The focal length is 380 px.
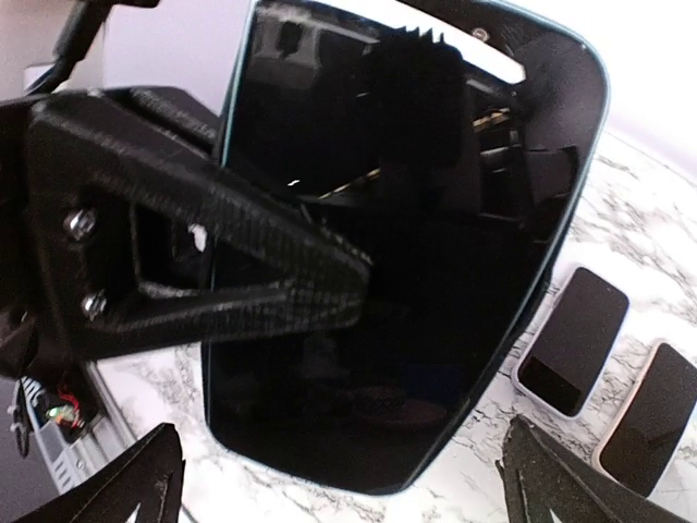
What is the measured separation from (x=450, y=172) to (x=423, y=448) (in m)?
0.08

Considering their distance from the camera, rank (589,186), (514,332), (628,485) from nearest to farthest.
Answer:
(514,332), (628,485), (589,186)

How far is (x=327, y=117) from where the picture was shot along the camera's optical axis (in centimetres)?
7.3

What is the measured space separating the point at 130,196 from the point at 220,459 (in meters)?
0.30

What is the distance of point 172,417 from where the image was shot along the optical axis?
1.041ft

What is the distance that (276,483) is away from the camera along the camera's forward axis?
0.898 ft

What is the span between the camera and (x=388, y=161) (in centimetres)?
7.5

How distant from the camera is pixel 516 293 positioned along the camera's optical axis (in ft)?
0.27

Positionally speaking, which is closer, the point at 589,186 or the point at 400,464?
the point at 400,464

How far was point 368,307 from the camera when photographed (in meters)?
0.09

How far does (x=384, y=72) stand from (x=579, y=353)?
0.32m

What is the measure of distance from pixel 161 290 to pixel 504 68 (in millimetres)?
97

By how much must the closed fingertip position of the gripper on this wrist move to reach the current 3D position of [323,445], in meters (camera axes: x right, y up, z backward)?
(-0.006, -0.008, -0.016)

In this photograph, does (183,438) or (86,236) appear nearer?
(86,236)

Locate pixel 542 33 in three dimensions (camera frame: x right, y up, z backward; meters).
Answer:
(0.042, 0.047, -0.060)

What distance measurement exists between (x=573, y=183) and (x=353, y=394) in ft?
0.26

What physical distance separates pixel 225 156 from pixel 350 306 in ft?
0.14

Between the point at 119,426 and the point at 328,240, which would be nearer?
the point at 328,240

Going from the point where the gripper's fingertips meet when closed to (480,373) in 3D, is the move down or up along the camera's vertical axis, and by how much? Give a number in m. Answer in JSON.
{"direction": "up", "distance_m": 0.022}

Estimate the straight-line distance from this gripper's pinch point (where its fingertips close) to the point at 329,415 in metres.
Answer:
0.01

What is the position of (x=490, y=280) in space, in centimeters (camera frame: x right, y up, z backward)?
(3.5, -0.5, -8.2)

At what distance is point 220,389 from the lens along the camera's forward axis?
0.350 ft

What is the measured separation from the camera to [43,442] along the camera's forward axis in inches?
12.12

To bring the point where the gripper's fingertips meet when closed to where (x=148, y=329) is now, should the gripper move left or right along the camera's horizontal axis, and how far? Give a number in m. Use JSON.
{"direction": "left", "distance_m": 0.048}

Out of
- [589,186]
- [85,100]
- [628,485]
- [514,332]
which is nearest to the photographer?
[85,100]

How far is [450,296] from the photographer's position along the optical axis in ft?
0.28

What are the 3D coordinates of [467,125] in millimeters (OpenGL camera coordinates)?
(26, 27, -71)
